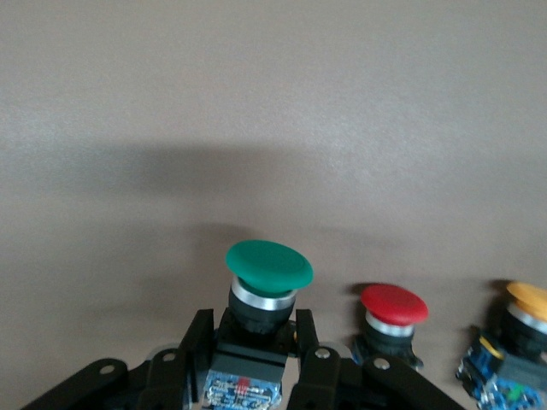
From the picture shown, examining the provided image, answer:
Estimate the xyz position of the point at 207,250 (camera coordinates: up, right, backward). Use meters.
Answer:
(-0.028, -0.043, -0.210)

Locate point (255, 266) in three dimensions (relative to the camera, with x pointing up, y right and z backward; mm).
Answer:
(-25, -8, -140)

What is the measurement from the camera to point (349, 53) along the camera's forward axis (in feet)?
0.623

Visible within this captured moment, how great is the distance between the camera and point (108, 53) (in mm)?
191

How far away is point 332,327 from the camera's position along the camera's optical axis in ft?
0.714

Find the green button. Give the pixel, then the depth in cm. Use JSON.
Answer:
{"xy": [267, 272], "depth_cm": 13.8}

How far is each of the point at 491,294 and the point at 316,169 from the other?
0.141 metres

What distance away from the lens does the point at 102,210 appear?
206 mm

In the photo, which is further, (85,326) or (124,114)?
(85,326)

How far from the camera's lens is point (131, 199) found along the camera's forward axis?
0.205 metres

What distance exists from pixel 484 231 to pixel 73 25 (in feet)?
0.906

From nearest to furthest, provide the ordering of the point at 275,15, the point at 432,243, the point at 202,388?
the point at 202,388
the point at 275,15
the point at 432,243

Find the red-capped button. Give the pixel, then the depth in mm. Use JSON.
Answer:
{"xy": [393, 309], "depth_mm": 190}

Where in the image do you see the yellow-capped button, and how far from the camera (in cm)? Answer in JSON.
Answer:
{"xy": [530, 309], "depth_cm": 19.2}

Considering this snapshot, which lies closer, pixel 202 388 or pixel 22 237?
pixel 202 388

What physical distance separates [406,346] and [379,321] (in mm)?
22

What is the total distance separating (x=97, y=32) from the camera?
18.9 centimetres

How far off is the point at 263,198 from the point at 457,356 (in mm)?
168

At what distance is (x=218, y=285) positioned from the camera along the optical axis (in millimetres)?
213

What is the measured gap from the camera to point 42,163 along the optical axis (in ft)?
0.663
